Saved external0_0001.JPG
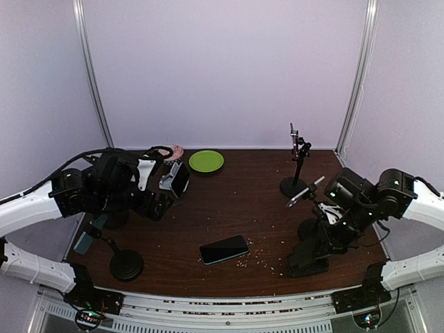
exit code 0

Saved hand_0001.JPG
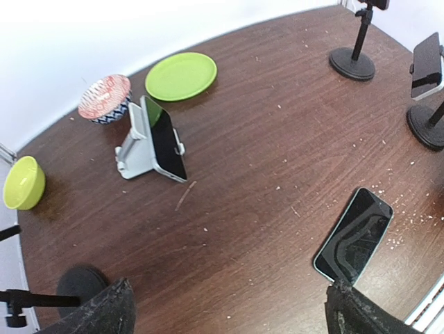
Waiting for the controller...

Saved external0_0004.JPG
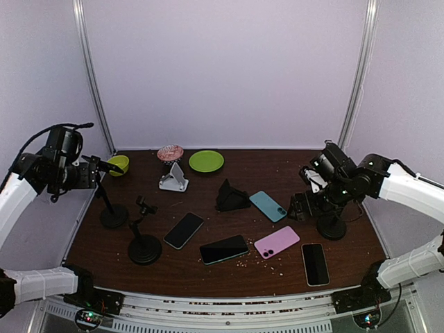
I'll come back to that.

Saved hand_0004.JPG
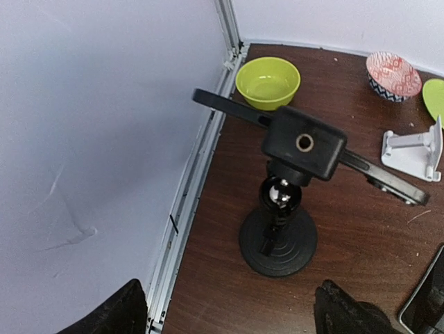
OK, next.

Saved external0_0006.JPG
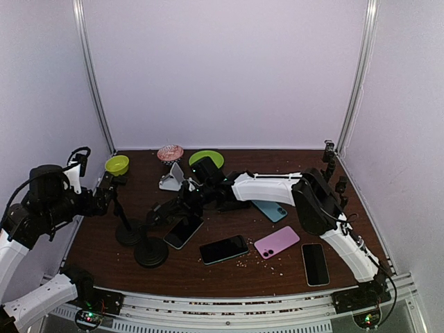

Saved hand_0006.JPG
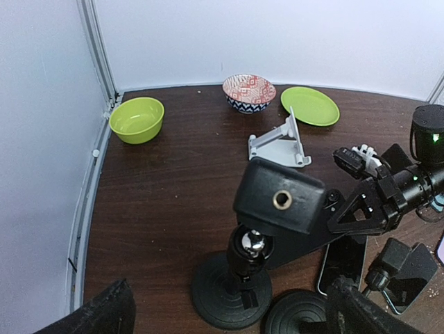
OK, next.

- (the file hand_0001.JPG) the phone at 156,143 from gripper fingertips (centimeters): 25.4
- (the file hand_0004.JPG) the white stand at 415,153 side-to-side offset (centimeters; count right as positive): +32.0
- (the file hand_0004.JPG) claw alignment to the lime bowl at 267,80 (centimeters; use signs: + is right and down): (+7.2, -7.7)
